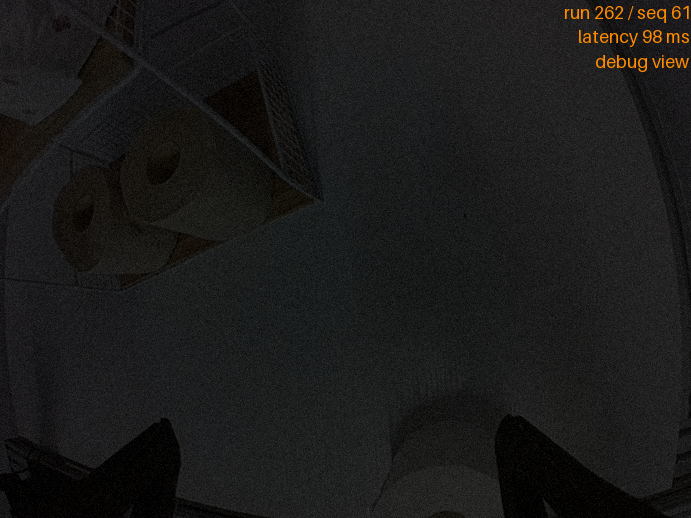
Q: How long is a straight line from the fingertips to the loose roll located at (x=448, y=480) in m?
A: 0.170m.
